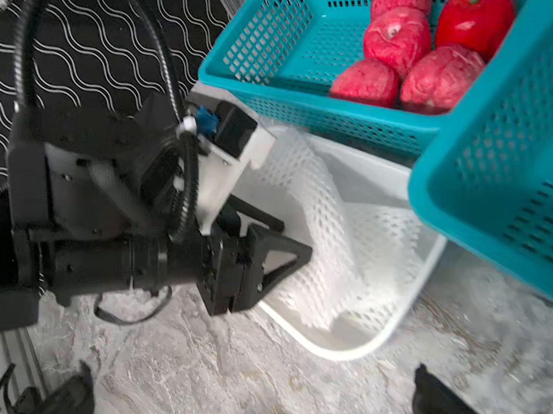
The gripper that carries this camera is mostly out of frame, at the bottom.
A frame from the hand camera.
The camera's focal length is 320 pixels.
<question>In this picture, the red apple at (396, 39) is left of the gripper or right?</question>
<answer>Right, no doubt.</answer>
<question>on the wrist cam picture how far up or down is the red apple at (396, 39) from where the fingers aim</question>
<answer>Approximately 8.6 cm up.</answer>
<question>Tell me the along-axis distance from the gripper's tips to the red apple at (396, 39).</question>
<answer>Something like 32.3 cm.</answer>
